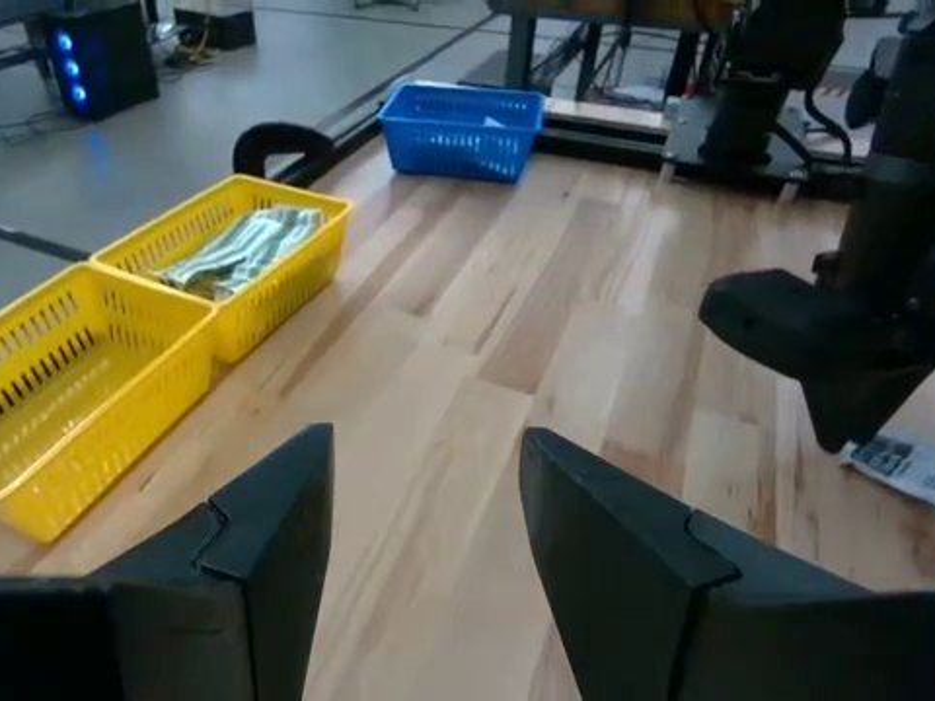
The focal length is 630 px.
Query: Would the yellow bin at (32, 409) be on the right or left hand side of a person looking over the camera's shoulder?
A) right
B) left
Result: B) left
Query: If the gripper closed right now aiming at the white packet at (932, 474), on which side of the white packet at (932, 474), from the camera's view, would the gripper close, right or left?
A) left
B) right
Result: A) left
